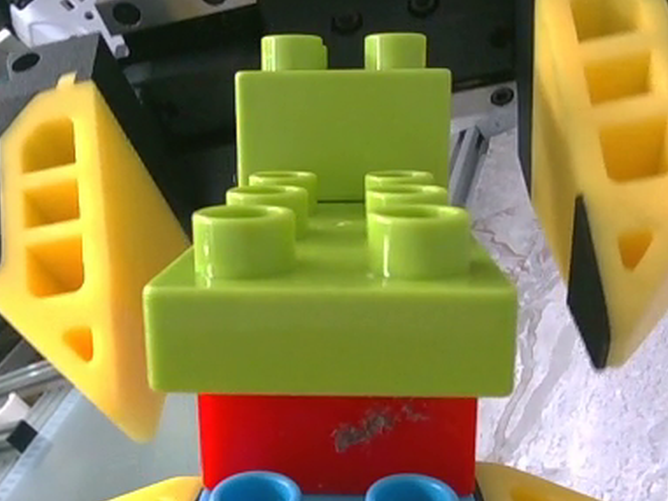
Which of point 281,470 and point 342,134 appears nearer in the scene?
point 281,470

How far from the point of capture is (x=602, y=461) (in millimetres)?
329

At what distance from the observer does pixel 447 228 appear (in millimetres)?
61

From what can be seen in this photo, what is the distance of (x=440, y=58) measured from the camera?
0.15 meters

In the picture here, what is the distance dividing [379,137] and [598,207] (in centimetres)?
3.5

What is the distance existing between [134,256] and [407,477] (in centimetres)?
7.5

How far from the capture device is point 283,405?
6.8 centimetres

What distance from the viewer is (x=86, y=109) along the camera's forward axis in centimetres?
12.3

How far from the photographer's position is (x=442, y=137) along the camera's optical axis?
9.9cm

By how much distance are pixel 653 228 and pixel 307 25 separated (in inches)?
3.15

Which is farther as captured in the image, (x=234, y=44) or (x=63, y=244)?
(x=234, y=44)

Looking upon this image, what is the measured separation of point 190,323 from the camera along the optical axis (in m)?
0.06

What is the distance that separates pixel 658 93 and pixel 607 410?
0.28m

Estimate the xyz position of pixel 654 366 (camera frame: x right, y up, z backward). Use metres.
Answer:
(0.165, -0.060, -0.354)

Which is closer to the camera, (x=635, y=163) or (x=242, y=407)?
(x=242, y=407)

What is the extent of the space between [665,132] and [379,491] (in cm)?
7.4

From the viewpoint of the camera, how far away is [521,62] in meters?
0.14

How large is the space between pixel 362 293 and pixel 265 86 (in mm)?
49

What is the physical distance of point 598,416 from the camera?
0.35m

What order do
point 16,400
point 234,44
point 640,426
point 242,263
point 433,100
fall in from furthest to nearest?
1. point 16,400
2. point 640,426
3. point 234,44
4. point 433,100
5. point 242,263

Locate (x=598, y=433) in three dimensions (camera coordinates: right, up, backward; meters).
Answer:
(0.132, -0.091, -0.343)

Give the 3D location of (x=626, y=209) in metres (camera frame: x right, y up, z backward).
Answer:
(0.043, 0.006, -0.102)

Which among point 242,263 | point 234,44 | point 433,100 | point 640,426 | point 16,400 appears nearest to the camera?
point 242,263
